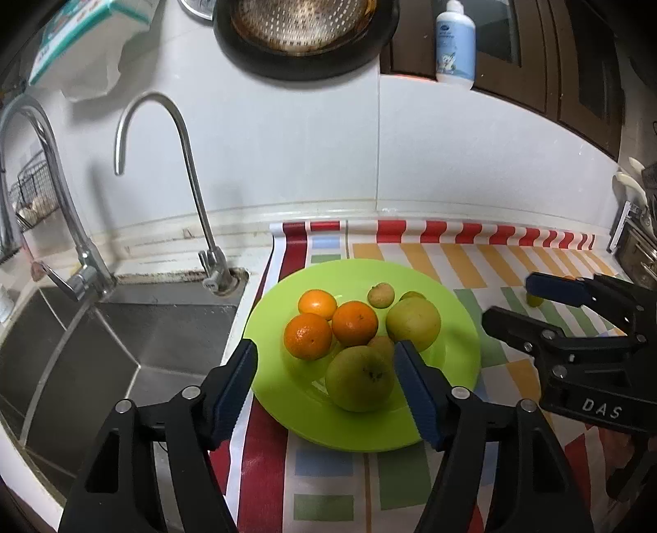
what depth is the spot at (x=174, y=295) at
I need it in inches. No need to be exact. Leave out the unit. 13
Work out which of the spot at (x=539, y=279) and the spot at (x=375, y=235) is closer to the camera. spot at (x=539, y=279)
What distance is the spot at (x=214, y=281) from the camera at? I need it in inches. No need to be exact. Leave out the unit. 11
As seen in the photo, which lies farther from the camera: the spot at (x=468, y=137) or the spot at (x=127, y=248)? spot at (x=127, y=248)
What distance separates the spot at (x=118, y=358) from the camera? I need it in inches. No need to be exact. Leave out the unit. 15
